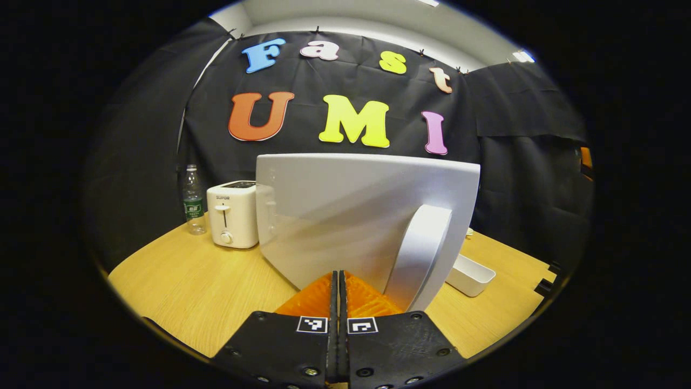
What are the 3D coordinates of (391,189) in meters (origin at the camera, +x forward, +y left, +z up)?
(0.128, -0.037, 0.007)

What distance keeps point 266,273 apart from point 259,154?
0.57 m

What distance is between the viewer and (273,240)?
258 mm

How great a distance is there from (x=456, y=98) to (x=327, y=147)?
0.90 m

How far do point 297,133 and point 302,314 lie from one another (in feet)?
2.44

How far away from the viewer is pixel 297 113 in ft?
2.20

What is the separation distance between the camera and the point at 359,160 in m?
0.14

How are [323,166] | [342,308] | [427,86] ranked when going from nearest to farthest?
[342,308] → [323,166] → [427,86]

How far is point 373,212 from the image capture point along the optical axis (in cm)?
13.8

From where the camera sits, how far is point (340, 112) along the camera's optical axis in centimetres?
71.7

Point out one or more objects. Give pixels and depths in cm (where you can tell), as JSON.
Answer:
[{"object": "white toaster", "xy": [233, 214], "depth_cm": 31.8}, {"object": "curved handle", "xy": [421, 254], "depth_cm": 9.6}, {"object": "water bottle", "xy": [193, 200]}]

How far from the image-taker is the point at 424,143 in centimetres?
77.1

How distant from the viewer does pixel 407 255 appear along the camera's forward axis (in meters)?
0.10

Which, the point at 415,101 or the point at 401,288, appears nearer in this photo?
the point at 401,288

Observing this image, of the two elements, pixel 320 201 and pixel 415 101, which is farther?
pixel 415 101

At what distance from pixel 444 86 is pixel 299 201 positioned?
118.1cm

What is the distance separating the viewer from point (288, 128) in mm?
670

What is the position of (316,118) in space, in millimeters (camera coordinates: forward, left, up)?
(695, 122, 402)
